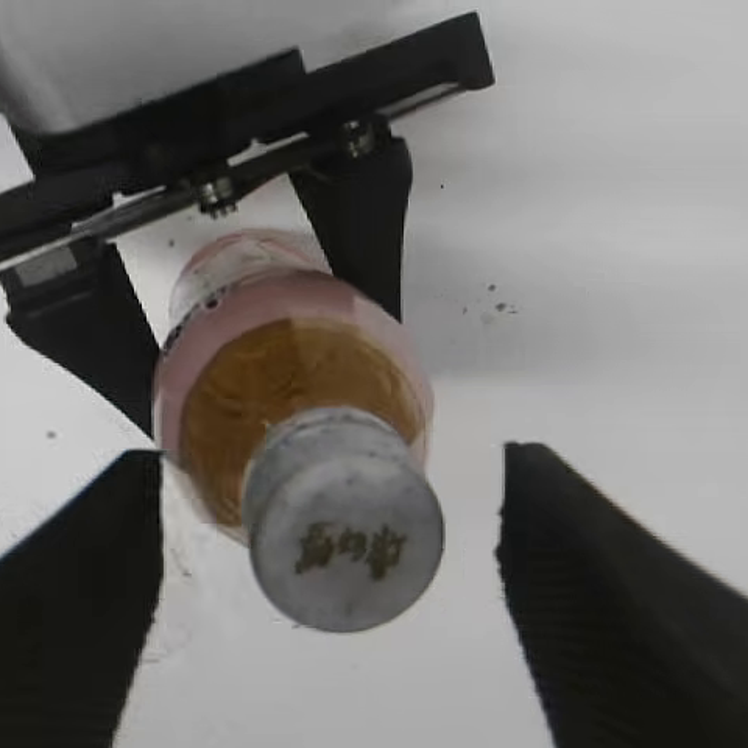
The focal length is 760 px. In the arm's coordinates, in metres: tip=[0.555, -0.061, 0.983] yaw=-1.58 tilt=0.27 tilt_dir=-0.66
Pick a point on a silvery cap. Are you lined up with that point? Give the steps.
Silvery cap: pixel (345, 539)
Where the gripper would land: (338, 505)
Gap right in the image: about -0.001 m
Gap up in the image: about 0.000 m
Image right, in the arm's axes = (cos(yaw), sin(yaw)) = (cos(-1.58), sin(-1.58)) = (-0.009, -1.000)
Image up, in the arm's axes = (-sin(yaw), cos(yaw)) = (1.000, -0.009)
Move = gap right * image right + gap up * image up = -0.001 * (-0.009, -1.000) + 0.000 * (1.000, -0.009) = (0.000, 0.001) m
Target = tip + move = (0.555, -0.061) + (0.000, 0.001) = (0.555, -0.060) m
Length of the move = sqrt(0.000^2 + 0.001^2) = 0.001 m
Lined up (within 0.02 m)? 0.001 < 0.02, so yes
